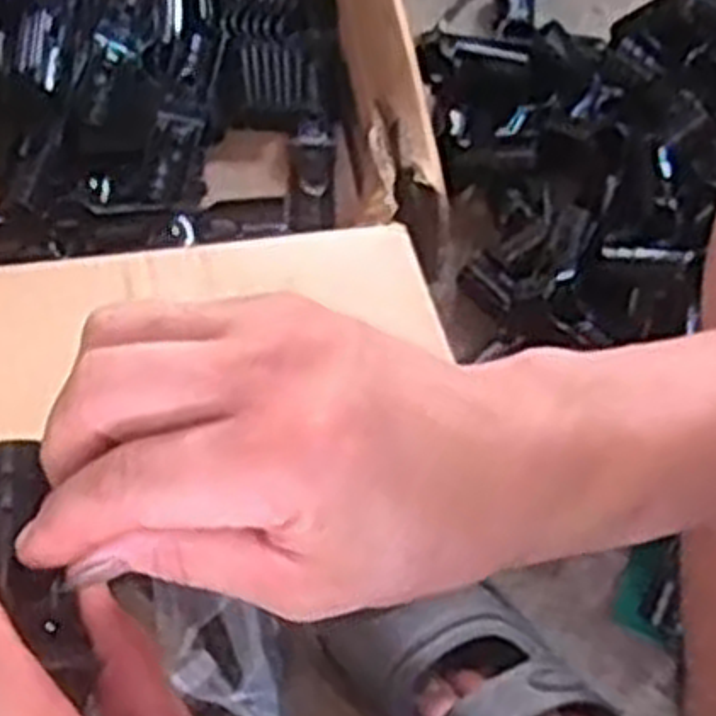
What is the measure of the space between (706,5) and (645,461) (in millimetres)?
616

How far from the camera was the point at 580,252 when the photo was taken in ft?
2.600

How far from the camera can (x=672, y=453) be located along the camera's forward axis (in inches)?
13.88

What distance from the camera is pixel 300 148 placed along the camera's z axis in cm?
85.5

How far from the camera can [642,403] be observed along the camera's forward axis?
0.358m

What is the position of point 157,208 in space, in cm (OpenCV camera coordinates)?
(-13.2, -9.9, 80.6)

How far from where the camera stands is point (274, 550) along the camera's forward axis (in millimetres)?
324

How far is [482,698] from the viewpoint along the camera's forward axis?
701 millimetres

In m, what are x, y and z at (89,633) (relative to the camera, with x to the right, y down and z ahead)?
(-0.078, 0.080, 0.354)

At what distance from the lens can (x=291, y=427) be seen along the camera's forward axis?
29.7cm

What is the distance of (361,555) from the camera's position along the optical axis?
312mm

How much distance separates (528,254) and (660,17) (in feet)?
0.767

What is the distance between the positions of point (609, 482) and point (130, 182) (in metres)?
0.530

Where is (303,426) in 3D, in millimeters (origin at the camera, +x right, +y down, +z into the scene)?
(-13, 16, 298)

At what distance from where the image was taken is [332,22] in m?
0.904
